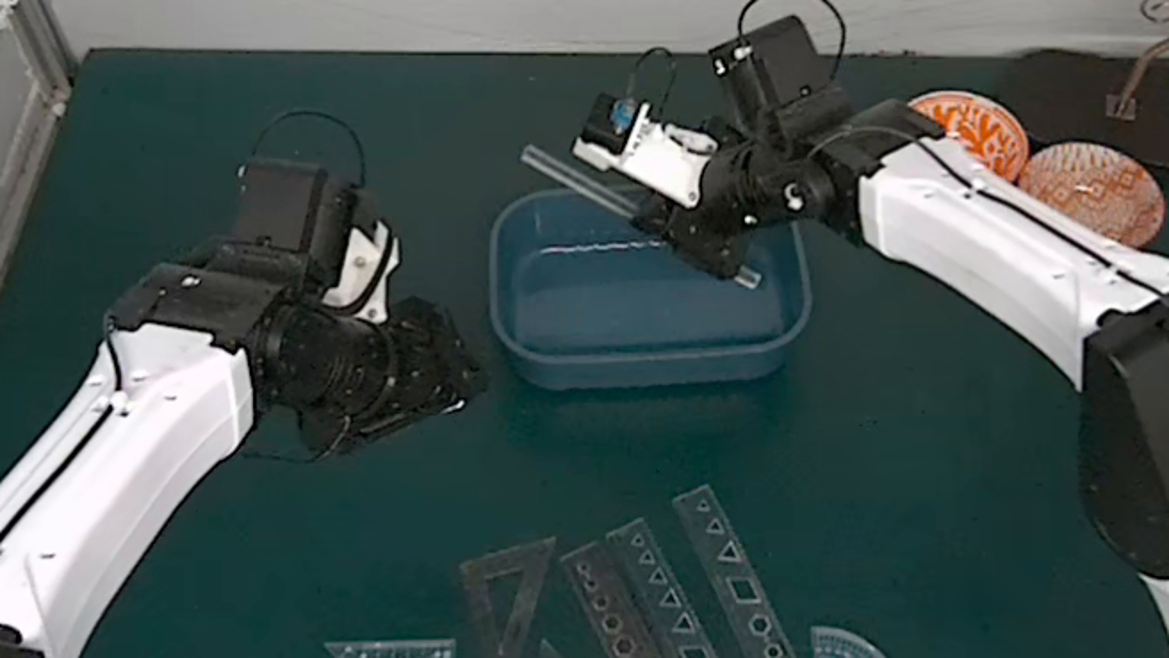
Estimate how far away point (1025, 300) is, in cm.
64.0
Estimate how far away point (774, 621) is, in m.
0.90
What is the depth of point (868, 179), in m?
0.72
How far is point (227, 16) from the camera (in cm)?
122.2
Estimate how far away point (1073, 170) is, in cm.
111.1
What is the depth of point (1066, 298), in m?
0.61
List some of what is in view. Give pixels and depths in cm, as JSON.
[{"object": "stencil ruler large dark", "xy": [640, 614], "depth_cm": 89.8}, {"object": "brown metal cup stand", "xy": [1139, 111], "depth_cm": 117.1}]
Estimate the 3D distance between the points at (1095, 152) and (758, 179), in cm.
41.6
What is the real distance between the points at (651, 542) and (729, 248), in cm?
22.2
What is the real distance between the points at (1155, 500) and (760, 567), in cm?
39.7
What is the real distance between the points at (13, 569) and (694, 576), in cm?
54.2
